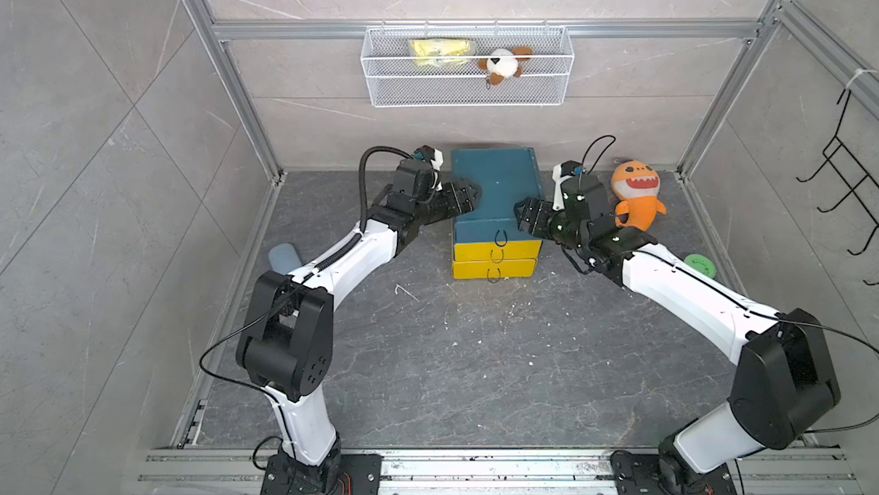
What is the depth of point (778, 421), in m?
0.437
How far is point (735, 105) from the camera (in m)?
1.073
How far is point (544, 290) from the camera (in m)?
0.993
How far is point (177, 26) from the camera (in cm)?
86.0
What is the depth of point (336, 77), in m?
1.039
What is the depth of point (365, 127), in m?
1.171
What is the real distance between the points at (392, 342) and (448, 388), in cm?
15.5
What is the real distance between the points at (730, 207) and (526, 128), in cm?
55.8
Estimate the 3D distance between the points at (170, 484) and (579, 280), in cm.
88.2
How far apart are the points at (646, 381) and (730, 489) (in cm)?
20.4
